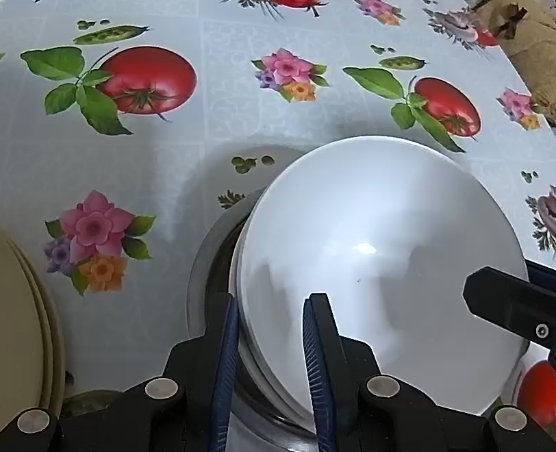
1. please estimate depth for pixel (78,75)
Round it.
25 cm.
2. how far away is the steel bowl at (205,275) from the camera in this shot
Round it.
17 cm.
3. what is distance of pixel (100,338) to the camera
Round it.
18 cm.
